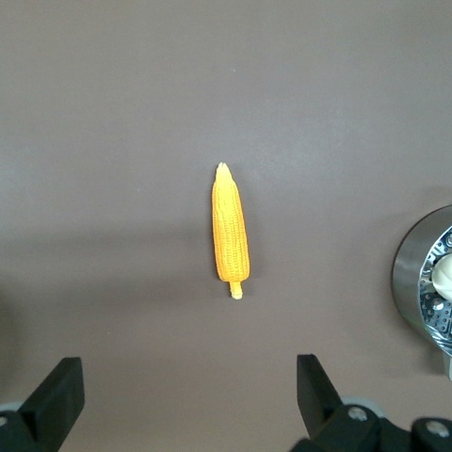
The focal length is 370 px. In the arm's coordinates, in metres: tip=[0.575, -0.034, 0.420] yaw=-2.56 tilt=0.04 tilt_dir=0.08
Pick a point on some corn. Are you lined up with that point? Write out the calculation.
Corn: pixel (230, 232)
Spot straight below the gripper: (214, 241)
Error right in the image ≈ 0.024 m
Error up in the image ≈ 0.015 m
Image right, in the arm's axes = (cos(yaw), sin(yaw)) = (cos(-2.56), sin(-2.56)) = (-0.836, -0.549)
Image up, in the arm's axes = (-sin(yaw), cos(yaw)) = (0.549, -0.836)
Move = error right · image right + error up · image up = 0.024 · (-0.836, -0.549) + 0.015 · (0.549, -0.836) = (-0.012, -0.026) m
Target = tip + move = (0.575, -0.034) + (-0.012, -0.026) = (0.563, -0.060) m
Length of the move = √((-0.012)² + (-0.026)²) = 0.029 m
Lined up (within 0.02 m)? 0.029 ≥ 0.02, so no
